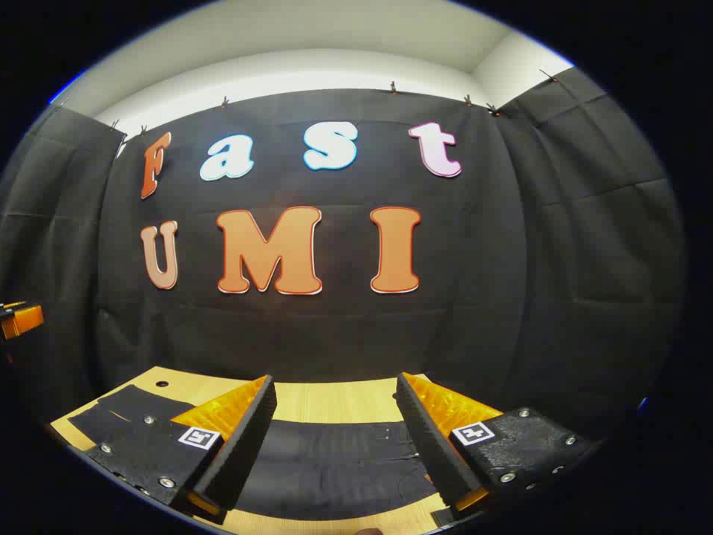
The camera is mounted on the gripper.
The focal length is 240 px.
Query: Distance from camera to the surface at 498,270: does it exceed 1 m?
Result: no
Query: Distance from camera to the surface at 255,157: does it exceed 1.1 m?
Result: no
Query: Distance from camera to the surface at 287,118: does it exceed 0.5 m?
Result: yes
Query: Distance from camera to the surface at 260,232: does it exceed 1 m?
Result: no
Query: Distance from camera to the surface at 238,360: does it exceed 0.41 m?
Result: yes
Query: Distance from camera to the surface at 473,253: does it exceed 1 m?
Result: no
